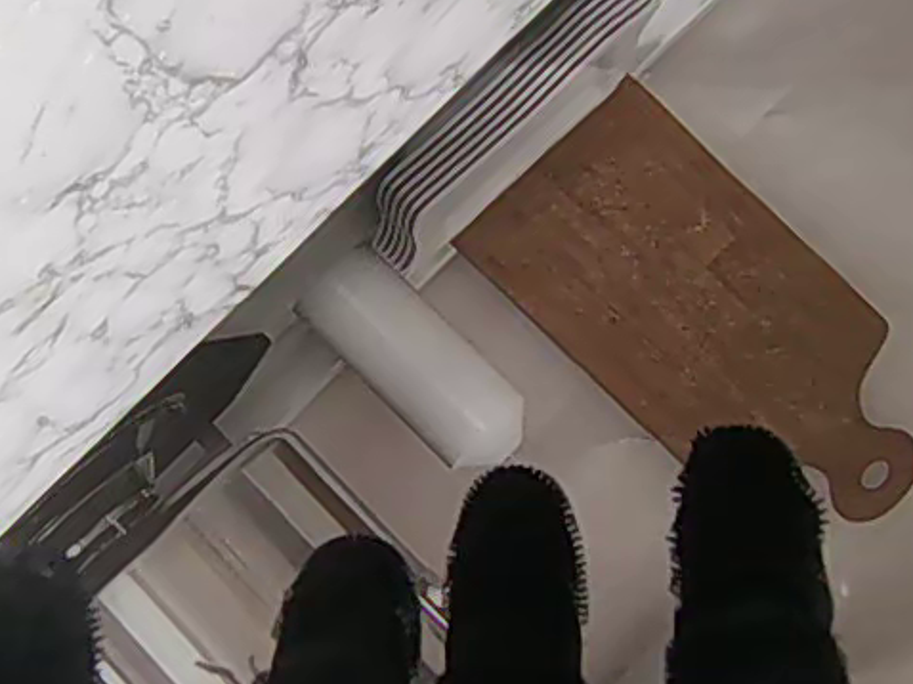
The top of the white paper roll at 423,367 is 16.5 cm above the counter.
